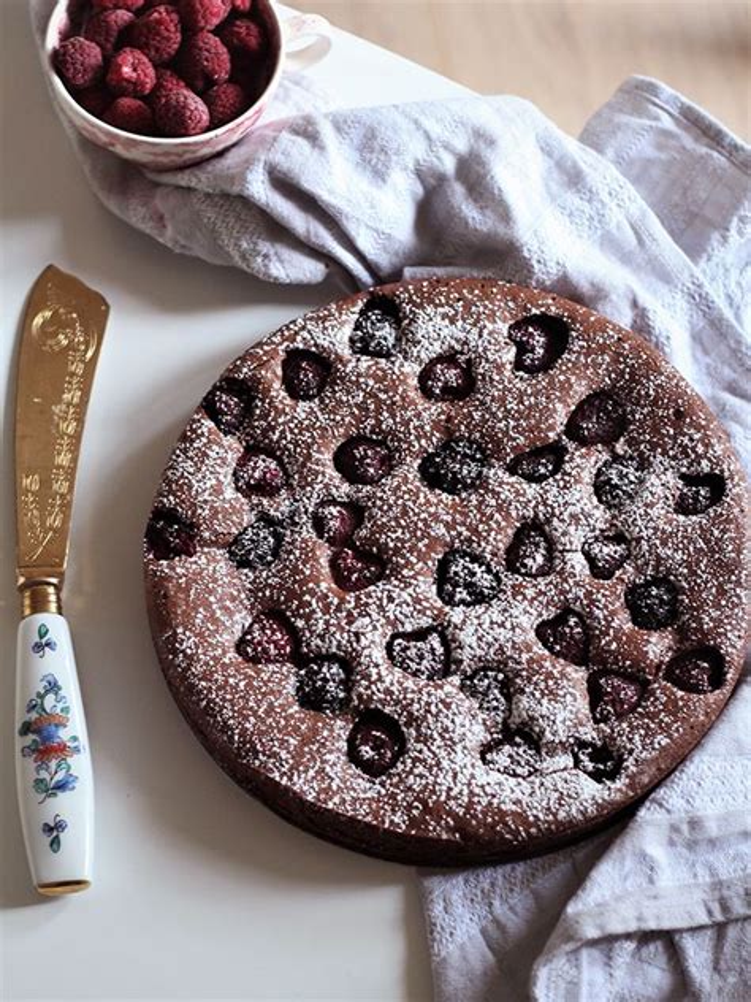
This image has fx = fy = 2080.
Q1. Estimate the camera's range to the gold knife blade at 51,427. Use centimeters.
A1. 86.3

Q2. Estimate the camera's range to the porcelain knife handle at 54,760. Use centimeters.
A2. 78.9

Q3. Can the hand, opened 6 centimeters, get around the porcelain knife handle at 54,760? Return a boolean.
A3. true

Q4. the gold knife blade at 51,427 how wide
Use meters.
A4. 0.028

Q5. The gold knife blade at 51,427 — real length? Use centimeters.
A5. 14.2

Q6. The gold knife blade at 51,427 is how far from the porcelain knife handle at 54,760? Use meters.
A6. 0.149

